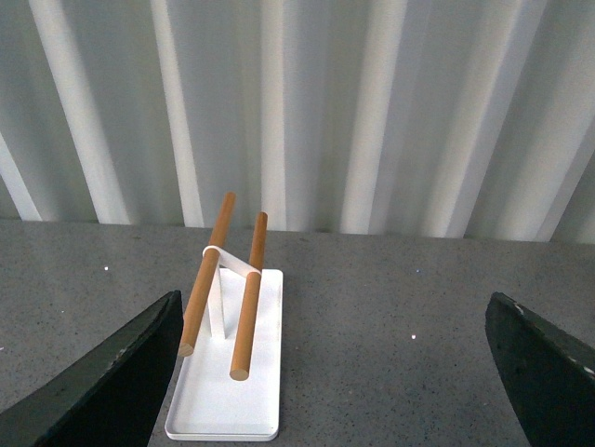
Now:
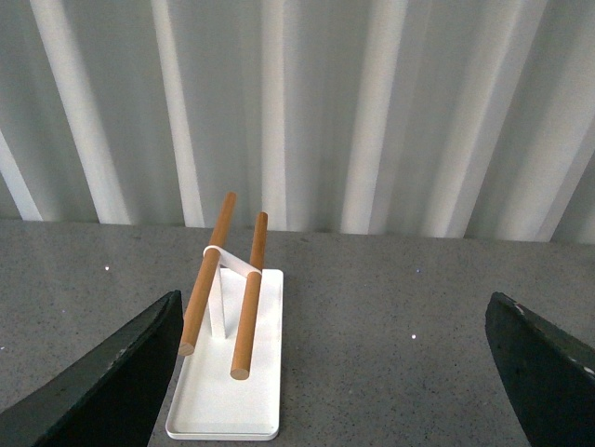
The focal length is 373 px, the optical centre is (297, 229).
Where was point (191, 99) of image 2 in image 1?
[190, 99]
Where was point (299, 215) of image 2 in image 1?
[299, 215]
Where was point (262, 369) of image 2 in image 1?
[262, 369]
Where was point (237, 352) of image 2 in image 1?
[236, 352]
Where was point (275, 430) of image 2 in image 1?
[275, 431]
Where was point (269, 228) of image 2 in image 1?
[268, 228]
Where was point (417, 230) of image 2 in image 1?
[417, 230]
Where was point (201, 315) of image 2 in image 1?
[200, 315]
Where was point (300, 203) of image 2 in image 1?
[300, 203]
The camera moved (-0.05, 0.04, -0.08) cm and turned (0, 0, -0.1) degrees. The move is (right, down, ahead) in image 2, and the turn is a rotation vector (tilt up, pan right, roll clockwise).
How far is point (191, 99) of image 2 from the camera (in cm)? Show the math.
Match in image 1: (190, 99)
Lens distortion: small
Without the rotation = (190, 99) rotated by (0, 0, 0.1) degrees = (190, 99)
Disparity in x = 190 - 191 = -1 px, too small to triangulate
Depth ≈ 54.5 cm
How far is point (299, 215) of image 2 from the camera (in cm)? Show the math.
Match in image 1: (299, 215)
Lens distortion: small
Without the rotation = (299, 215) rotated by (0, 0, 0.1) degrees = (299, 215)
Disparity in x = 299 - 299 = 0 px, too small to triangulate
Depth ≈ 67.4 cm
